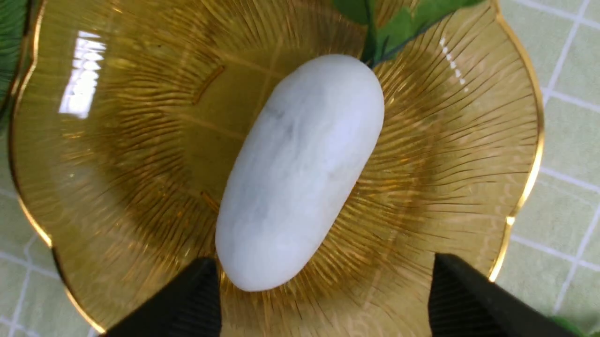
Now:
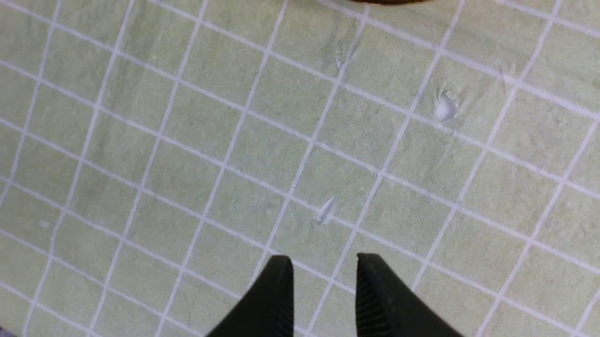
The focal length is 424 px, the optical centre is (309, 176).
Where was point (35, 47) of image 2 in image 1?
out of view
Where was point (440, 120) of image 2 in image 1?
out of view
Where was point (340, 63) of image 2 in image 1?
out of view
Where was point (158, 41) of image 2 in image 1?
out of view
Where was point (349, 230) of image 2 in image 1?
out of view
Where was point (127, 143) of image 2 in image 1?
out of view
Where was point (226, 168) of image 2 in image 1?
out of view
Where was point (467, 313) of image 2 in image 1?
out of view
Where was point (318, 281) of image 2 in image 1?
out of view
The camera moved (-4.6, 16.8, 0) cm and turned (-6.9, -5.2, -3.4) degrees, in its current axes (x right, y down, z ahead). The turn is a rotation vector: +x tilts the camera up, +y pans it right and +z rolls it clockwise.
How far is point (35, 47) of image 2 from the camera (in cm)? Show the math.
Same point in image 1: out of view, so can't triangulate
Depth ≈ 29.3 cm
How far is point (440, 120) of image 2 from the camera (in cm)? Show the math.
Same point in image 1: out of view, so can't triangulate
Depth ≈ 25.6 cm
